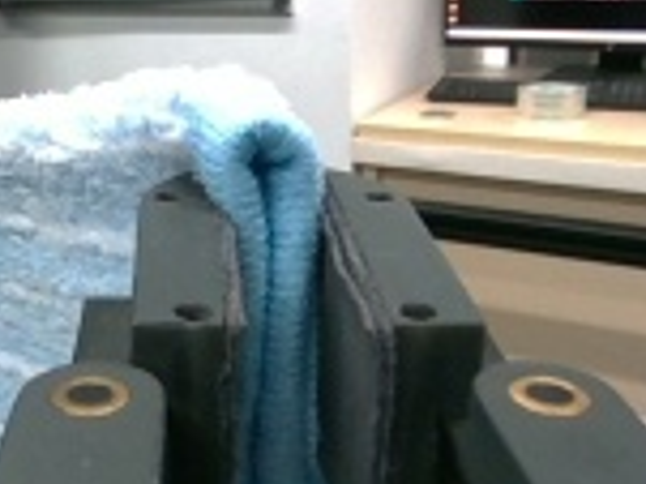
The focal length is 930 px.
depth excess of the spot at (382,74) over the spot at (288,250):
1.46 m.
